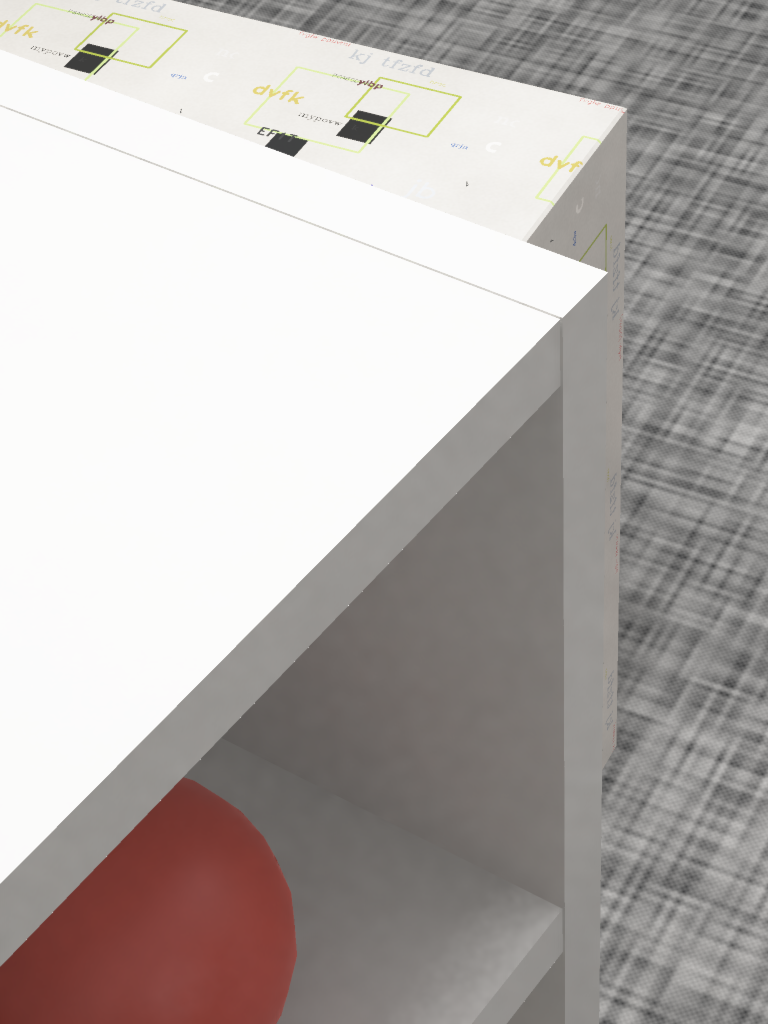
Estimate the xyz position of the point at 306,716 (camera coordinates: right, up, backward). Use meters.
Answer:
(-0.016, -0.042, -0.527)

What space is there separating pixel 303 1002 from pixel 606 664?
0.815 feet

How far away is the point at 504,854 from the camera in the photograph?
1.687ft

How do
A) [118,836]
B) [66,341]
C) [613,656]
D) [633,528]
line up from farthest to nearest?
[633,528] > [613,656] > [66,341] > [118,836]

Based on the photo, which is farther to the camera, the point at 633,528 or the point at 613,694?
the point at 633,528

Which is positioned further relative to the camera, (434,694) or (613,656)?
(613,656)

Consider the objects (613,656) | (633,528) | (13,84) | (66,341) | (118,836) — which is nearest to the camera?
(118,836)

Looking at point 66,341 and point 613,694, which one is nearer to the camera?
point 66,341

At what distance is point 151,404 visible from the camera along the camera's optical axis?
1.315ft

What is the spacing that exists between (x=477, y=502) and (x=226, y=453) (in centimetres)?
7.3

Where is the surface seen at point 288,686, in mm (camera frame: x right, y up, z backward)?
(-20, -36, -524)

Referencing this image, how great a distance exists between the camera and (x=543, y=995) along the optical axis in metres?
0.538

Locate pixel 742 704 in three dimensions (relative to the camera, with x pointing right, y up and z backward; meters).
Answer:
(0.109, -0.058, -0.775)

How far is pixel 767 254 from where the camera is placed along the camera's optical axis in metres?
0.938

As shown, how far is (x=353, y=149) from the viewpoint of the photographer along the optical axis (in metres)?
0.602

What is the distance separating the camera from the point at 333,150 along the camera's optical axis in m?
0.602

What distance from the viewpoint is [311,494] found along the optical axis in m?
0.383

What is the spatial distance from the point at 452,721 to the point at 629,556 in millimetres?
335

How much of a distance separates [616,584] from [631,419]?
6.59 inches

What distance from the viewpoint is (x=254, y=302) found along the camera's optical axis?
1.373 ft

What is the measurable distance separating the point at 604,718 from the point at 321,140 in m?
0.217

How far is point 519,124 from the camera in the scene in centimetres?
60.6
